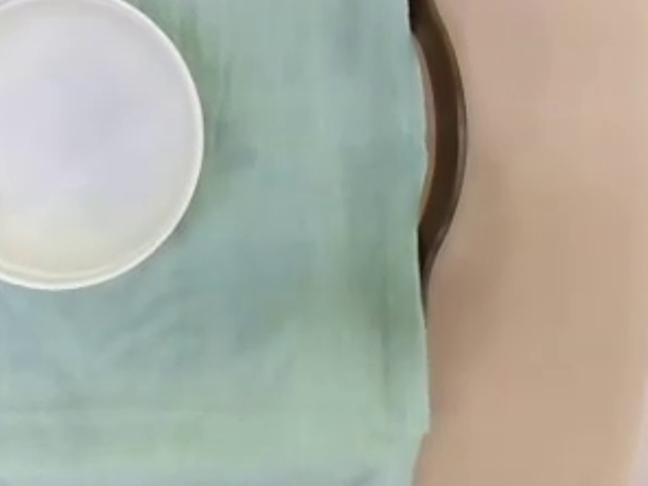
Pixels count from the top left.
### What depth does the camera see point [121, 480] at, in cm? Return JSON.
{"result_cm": 34.2}

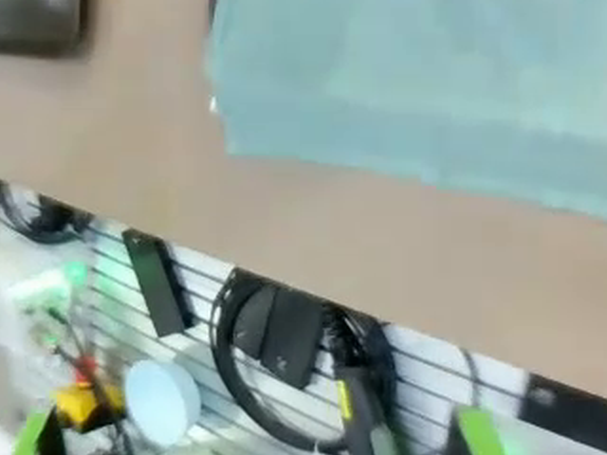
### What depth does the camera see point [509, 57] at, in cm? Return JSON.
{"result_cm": 40.3}

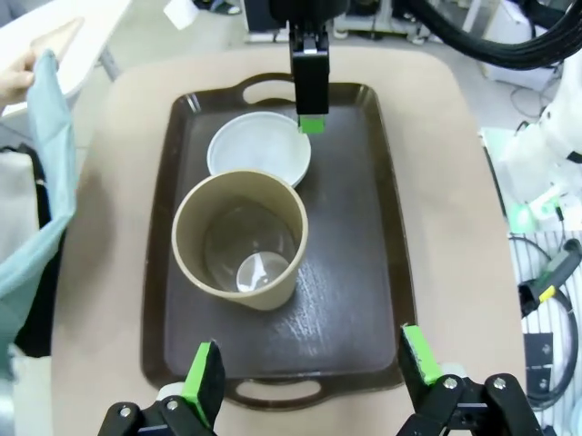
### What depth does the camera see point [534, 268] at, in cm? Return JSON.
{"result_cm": 50.0}

